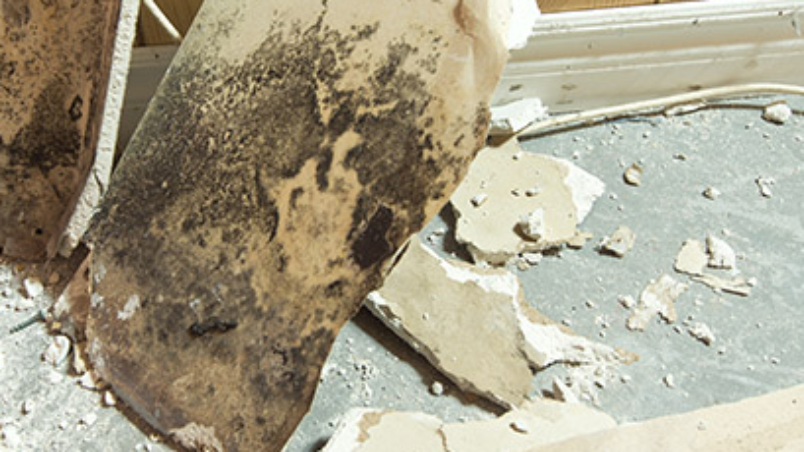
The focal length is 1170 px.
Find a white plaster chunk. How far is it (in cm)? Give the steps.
Pixel: (519, 203)
Edges: (453, 221), (600, 183)
Size in pixels = sqrt((600 - 453)^2 + (221 - 183)^2) = 152 px
Actual size ≈ 9.0 cm
Depth = focal length * actual size / size in pixels = 1170 * 9.0 / 152 = 69.3 cm
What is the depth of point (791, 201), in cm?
70.0
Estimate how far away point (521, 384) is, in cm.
60.5
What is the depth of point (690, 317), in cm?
64.0
